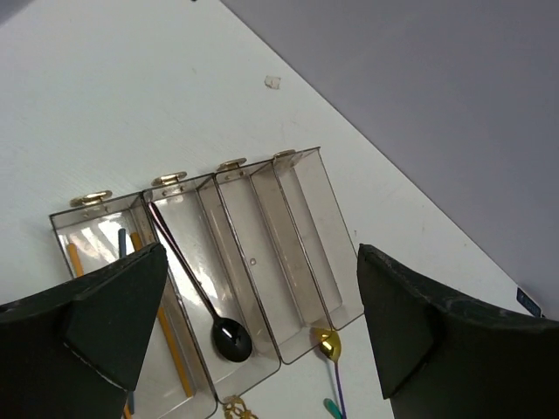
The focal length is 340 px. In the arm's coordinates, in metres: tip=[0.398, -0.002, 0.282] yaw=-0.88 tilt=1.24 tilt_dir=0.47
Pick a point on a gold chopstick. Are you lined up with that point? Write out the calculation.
Gold chopstick: at (172, 348)
Going straight down, the gripper lands at: (135, 288)
Offset right in the picture ~ 0.046 m
Offset up in the picture ~ -0.062 m
Picture right, in the arm's axes = (cos(yaw), sin(yaw)) = (cos(-0.88), sin(-0.88)) = (0.637, -0.771)
Picture up, in the arm's axes = (-sin(yaw), cos(yaw)) = (0.771, 0.637)
Move = offset right * picture right + offset up * picture up = 0.046 * (0.637, -0.771) + (-0.062) * (0.771, 0.637) = (-0.019, -0.075) m
Goal = tip + move = (0.398, -0.002) + (-0.019, -0.075) = (0.379, -0.077) m
Distance to move = sqrt((-0.019)**2 + (-0.075)**2) = 0.077 m
Lined up (within 0.02 m)? 0.077 >= 0.02, so no
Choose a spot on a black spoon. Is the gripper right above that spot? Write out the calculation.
Black spoon: at (229, 339)
Going straight down, the gripper lands at: (135, 288)
Offset right in the picture ~ 0.105 m
Offset up in the picture ~ -0.054 m
Picture right, in the arm's axes = (cos(yaw), sin(yaw)) = (cos(-0.88), sin(-0.88)) = (0.637, -0.771)
Picture up, in the arm's axes = (-sin(yaw), cos(yaw)) = (0.771, 0.637)
Move = offset right * picture right + offset up * picture up = 0.105 * (0.637, -0.771) + (-0.054) * (0.771, 0.637) = (0.025, -0.115) m
Goal = tip + move = (0.398, -0.002) + (0.025, -0.115) = (0.423, -0.117) m
Distance to move = sqrt(0.025**2 + (-0.115)**2) = 0.118 m
Lined up (within 0.02 m)? 0.118 >= 0.02, so no
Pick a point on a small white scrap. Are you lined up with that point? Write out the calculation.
Small white scrap: at (272, 83)
Going straight down, the gripper lands at: (135, 288)
Offset right in the picture ~ 0.163 m
Offset up in the picture ~ 0.313 m
Picture right, in the arm's axes = (cos(yaw), sin(yaw)) = (cos(-0.88), sin(-0.88)) = (0.637, -0.771)
Picture up, in the arm's axes = (-sin(yaw), cos(yaw)) = (0.771, 0.637)
Move = offset right * picture right + offset up * picture up = 0.163 * (0.637, -0.771) + 0.313 * (0.771, 0.637) = (0.345, 0.074) m
Goal = tip + move = (0.398, -0.002) + (0.345, 0.074) = (0.743, 0.072) m
Distance to move = sqrt(0.345**2 + 0.074**2) = 0.353 m
Lined up (within 0.02 m)? 0.353 >= 0.02, so no
